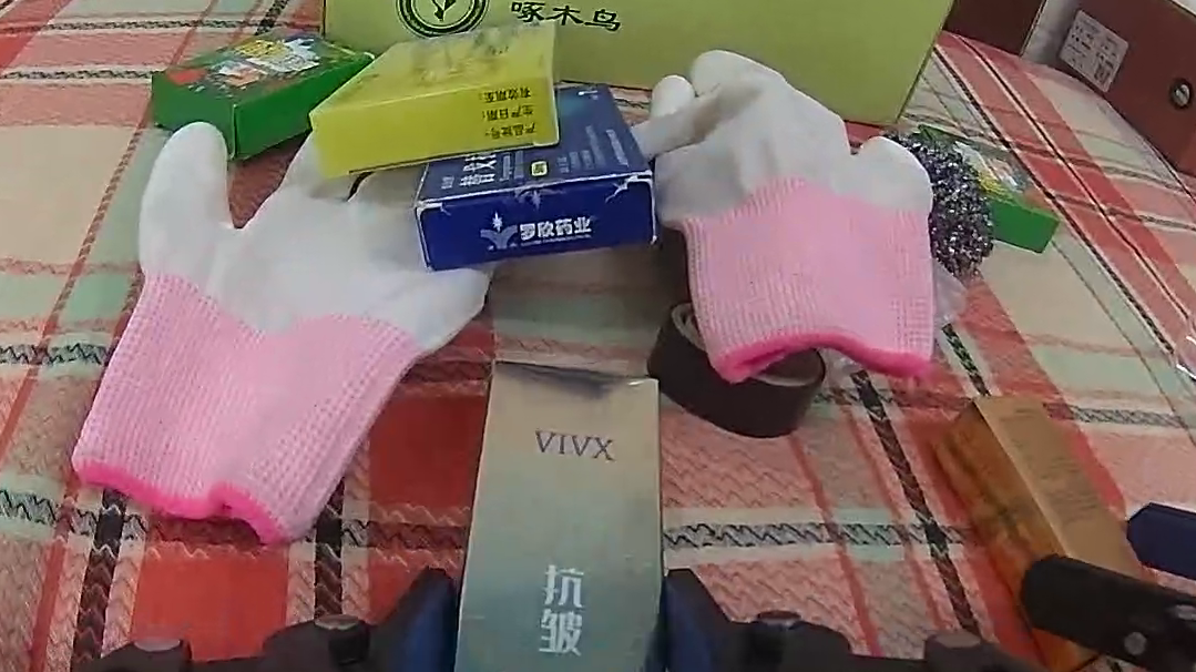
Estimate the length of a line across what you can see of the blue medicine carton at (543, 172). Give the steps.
Actual size ≈ 5.5 cm
Endpoints: (417, 190), (646, 159)
Size in the image = √((646 − 417)² + (190 − 159)²) = 231 px
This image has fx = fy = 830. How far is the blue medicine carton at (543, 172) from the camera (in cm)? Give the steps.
Distance = focal length × actual size / size in the image = 830 × 5.5 / 231 = 19.8 cm
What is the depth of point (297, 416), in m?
0.160
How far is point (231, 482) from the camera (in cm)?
14.9
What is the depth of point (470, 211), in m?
0.184
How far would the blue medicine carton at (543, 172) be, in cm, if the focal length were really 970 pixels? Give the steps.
Distance = focal length × actual size / size in the image = 970 × 5.5 / 231 = 23.1 cm
